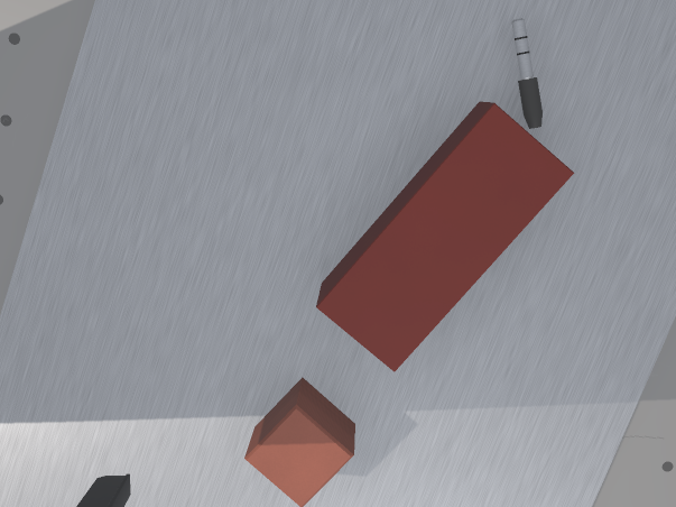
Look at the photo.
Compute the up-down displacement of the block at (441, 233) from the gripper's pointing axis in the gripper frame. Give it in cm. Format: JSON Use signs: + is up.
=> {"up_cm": 0.2}
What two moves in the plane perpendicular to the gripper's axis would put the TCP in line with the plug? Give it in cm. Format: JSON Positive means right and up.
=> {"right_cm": 7.7, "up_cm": 7.3}
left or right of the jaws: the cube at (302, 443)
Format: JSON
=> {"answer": "left"}
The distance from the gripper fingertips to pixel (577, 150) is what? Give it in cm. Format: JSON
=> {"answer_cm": 28.7}
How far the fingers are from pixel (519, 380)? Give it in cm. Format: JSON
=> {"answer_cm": 28.8}
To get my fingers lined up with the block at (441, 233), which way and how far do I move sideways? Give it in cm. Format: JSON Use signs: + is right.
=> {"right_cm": 3.0}
